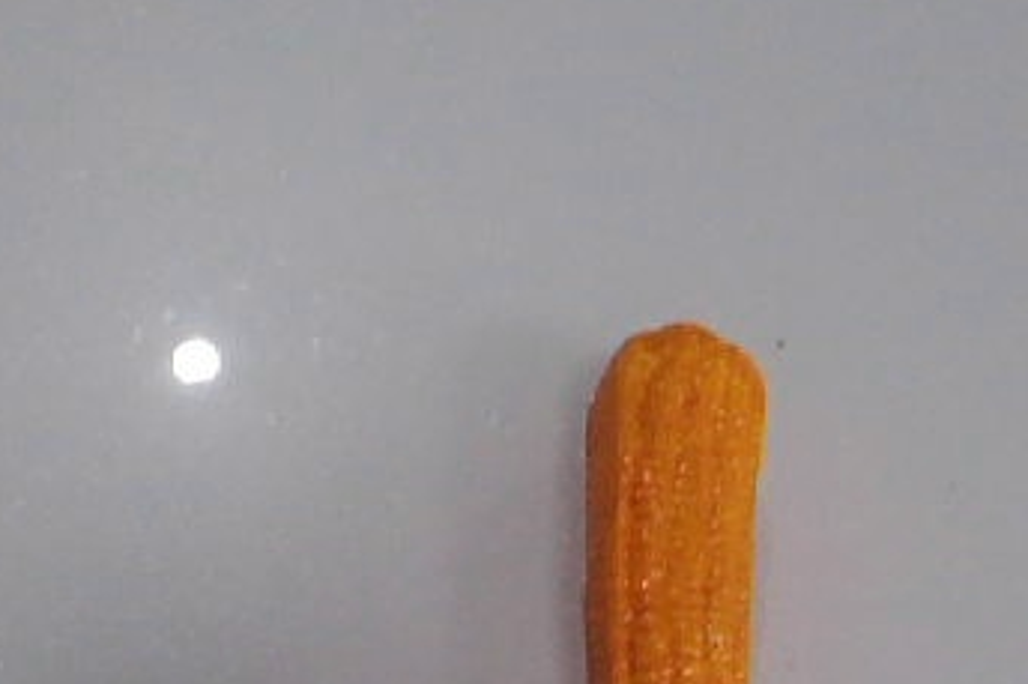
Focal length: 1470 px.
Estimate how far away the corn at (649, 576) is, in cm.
36.7
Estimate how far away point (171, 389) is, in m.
0.42
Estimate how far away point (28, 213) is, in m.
0.45
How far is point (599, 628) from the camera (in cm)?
36.8
